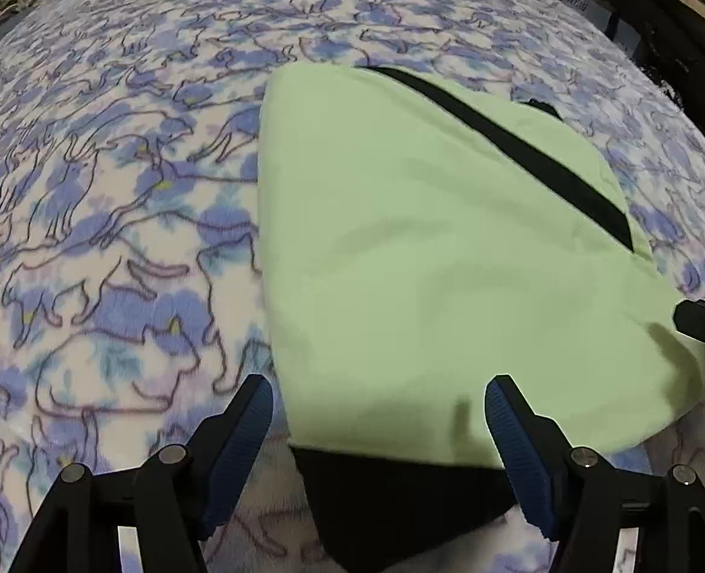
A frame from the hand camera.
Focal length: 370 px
Query: Am I right that the surface at (414, 91) is closer to the camera than the light green garment near (437, 264), or not? Yes or no? Write 'absent' for anything that's not in the picture.
Result: no
Query: The surface at (637, 103) — depth (centimeters)?
Result: The camera depth at the surface at (637, 103) is 41 centimetres.
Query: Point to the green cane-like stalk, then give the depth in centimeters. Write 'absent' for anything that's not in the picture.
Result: absent
